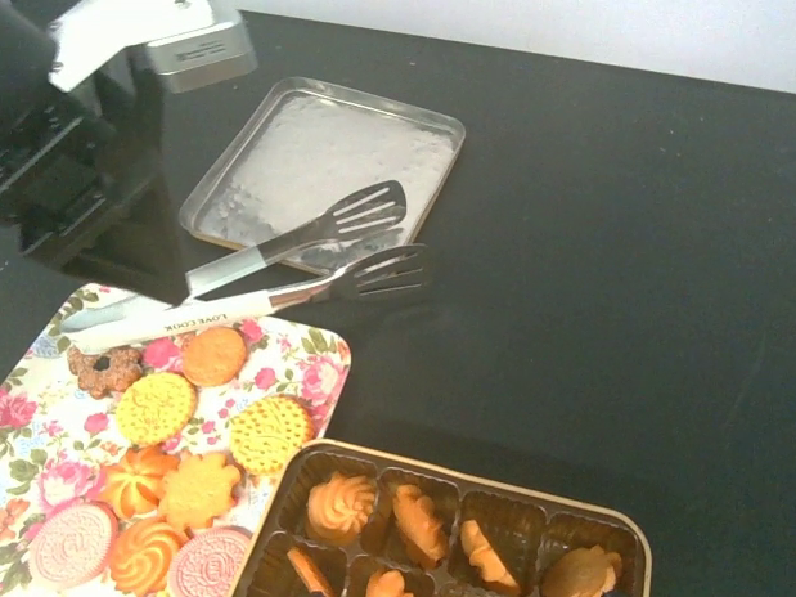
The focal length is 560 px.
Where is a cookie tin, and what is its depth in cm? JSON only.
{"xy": [538, 524], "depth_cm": 27.4}
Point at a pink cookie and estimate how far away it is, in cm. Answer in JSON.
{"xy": [72, 543], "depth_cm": 30.2}
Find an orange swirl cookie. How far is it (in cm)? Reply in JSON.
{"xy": [152, 541], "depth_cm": 29.5}
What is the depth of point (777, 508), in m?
0.31
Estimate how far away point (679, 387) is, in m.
0.35
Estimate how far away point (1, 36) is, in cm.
19.7
